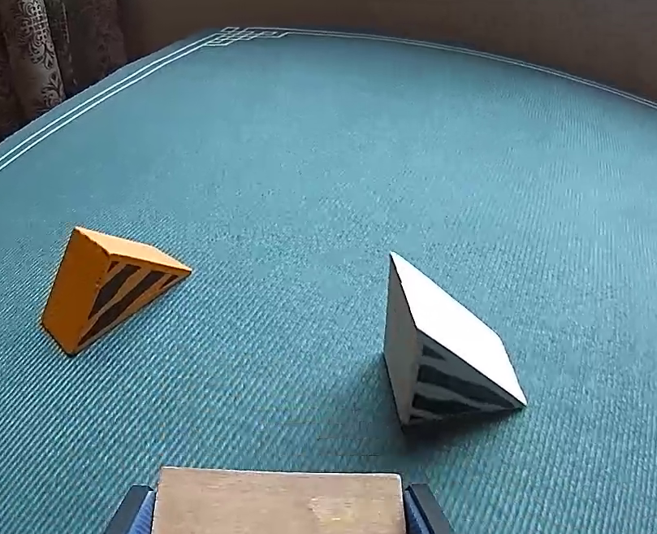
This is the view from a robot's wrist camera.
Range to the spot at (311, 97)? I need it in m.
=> Around 0.340 m
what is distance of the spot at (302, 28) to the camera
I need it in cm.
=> Around 51.7 cm
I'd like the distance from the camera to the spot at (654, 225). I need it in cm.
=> Around 23.2 cm
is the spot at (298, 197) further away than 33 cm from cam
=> No
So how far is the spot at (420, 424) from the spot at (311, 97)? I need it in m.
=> Around 0.261 m
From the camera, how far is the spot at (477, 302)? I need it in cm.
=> Around 18.3 cm
